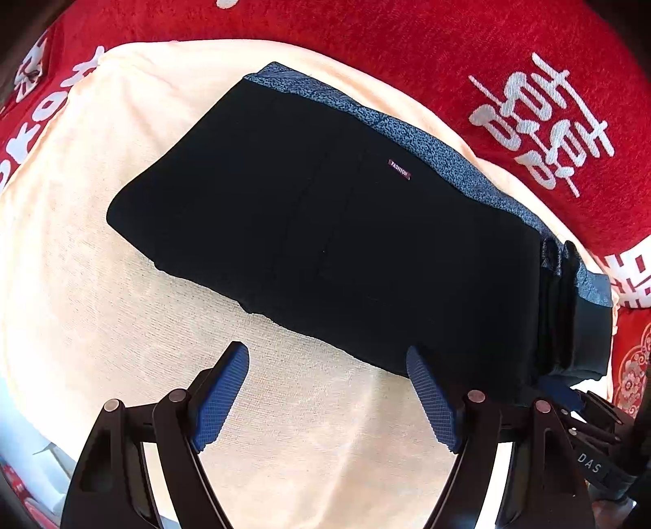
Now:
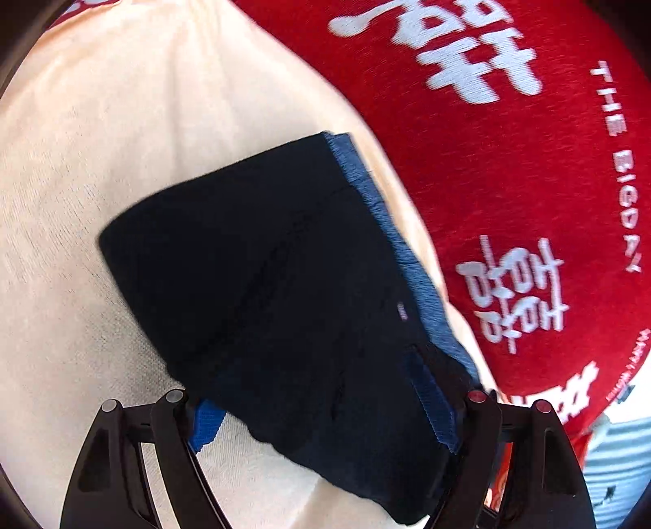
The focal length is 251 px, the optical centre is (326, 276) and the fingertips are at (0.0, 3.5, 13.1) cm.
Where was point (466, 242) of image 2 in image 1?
[460, 89]
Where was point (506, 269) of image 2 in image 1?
[516, 100]
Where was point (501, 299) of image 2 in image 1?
[531, 135]
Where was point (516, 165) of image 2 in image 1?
out of view
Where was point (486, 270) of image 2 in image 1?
[496, 110]
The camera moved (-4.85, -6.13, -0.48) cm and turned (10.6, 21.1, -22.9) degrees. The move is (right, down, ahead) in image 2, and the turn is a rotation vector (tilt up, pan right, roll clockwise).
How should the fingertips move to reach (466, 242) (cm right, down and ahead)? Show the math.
Match in image 1: (460, 89)
Lens distortion: too large to triangulate
Depth by eye ≈ 26.0 cm
Right of the camera ≈ 16.5 cm
Down from the camera ≈ -4.0 cm
Offset = (right, down, depth) - fingertips = (16.5, -4.0, 26.0) - (0.0, 3.5, 13.1) = (16.5, -7.5, 12.9) cm
If I closed now, would that point be between the fingertips? no
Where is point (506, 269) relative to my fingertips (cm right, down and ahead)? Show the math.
Match in image 1: (516, 100)
Lens distortion: too large to triangulate
Depth by eye ≈ 25.2 cm
Right of the camera ≈ 22.3 cm
Down from the camera ≈ -0.8 cm
Offset = (right, down, depth) - fingertips = (22.3, -0.8, 25.2) - (0.0, 3.5, 13.1) = (22.3, -4.3, 12.1) cm
If I closed now, would that point be between the fingertips? no
